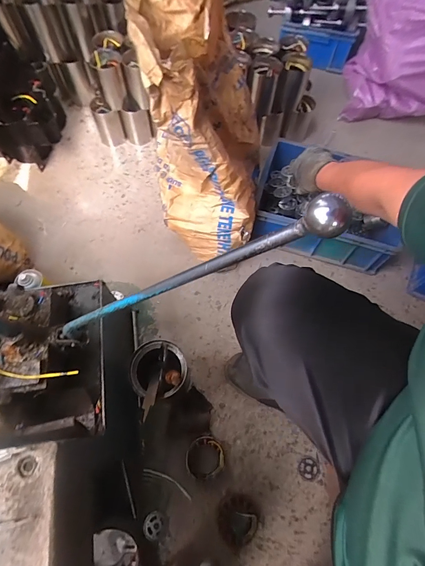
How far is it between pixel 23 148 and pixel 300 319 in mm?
1086

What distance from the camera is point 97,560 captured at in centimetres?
61.8

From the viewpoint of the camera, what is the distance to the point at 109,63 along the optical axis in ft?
3.221

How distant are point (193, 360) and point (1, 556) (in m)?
0.545

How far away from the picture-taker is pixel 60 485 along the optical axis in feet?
2.019

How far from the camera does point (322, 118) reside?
43.62 inches

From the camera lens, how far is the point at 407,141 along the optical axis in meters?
1.126

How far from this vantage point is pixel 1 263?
815 mm

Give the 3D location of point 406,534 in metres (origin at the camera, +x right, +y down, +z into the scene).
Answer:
(0.166, 0.216, 0.274)

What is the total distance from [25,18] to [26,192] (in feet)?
1.729

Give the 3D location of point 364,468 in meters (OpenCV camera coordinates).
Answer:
(0.162, 0.199, 0.343)

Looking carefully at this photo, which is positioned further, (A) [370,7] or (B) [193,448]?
(A) [370,7]

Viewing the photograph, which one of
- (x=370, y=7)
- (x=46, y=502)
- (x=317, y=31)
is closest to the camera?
(x=46, y=502)

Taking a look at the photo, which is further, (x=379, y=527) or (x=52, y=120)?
(x=52, y=120)

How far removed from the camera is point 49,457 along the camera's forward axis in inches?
13.67

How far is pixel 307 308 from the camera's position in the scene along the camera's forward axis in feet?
1.179

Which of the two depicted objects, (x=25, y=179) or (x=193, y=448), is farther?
(x=25, y=179)

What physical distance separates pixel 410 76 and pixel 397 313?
72.3 cm

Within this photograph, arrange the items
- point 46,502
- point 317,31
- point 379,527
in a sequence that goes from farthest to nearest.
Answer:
1. point 317,31
2. point 46,502
3. point 379,527

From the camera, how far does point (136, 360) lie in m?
0.665

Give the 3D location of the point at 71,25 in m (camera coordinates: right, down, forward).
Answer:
(-0.431, -0.793, 0.981)

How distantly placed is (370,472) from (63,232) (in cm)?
95.9

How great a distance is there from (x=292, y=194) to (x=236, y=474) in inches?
28.62
